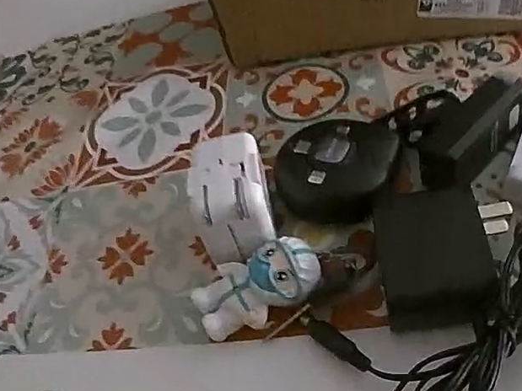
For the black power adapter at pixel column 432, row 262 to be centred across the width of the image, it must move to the left.
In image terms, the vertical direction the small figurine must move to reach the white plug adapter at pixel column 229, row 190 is up.
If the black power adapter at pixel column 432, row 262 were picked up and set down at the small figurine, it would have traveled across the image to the left.
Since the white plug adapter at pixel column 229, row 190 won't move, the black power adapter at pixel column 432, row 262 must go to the left in the image to meet it.
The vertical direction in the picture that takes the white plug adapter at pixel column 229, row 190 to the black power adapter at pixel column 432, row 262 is down.
